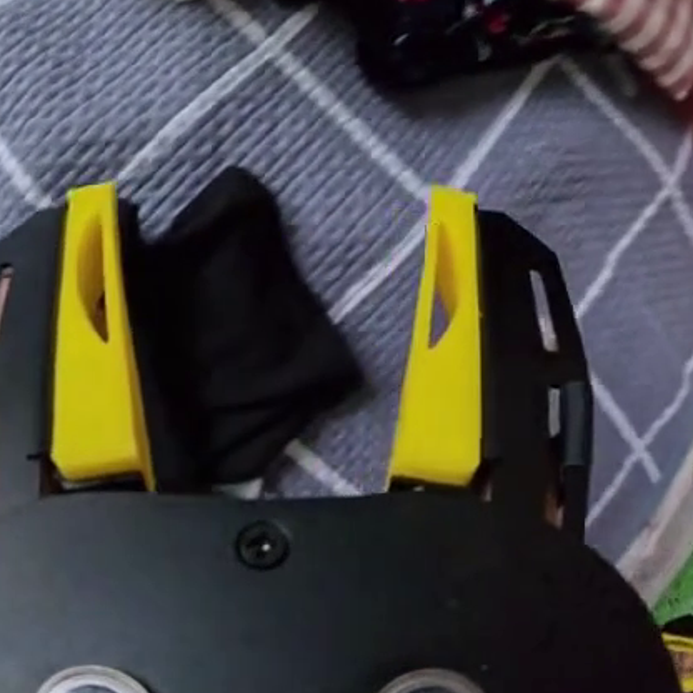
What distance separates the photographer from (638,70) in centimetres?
35.1

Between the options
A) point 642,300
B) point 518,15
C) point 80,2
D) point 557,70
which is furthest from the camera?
point 642,300

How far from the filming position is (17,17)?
8.28 inches

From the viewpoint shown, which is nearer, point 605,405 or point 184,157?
point 184,157

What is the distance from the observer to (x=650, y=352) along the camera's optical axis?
1.340 feet

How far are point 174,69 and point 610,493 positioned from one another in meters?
0.529

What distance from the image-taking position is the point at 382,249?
1.019 feet

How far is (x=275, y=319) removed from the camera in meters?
0.292

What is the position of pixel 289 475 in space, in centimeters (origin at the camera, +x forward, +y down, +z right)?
(33.3, 9.2, -3.8)

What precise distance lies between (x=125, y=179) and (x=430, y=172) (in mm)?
210

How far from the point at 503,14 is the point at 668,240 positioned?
26.9cm

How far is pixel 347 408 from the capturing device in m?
0.333

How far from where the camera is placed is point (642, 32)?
26.3 cm

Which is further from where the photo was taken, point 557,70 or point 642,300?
point 642,300

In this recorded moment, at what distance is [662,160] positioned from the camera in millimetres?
366

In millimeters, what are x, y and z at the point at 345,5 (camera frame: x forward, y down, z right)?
(265, -232, 7)

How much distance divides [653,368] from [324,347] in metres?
0.331

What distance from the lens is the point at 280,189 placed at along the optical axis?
0.947 feet

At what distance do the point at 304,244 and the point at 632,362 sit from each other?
32.3 cm

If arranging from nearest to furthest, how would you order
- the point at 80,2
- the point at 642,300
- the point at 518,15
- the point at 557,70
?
the point at 80,2, the point at 518,15, the point at 557,70, the point at 642,300

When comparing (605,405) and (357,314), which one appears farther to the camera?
(605,405)

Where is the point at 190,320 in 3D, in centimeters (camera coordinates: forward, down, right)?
(28.2, -1.3, -9.6)

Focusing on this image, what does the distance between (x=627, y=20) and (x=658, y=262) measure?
0.220 m
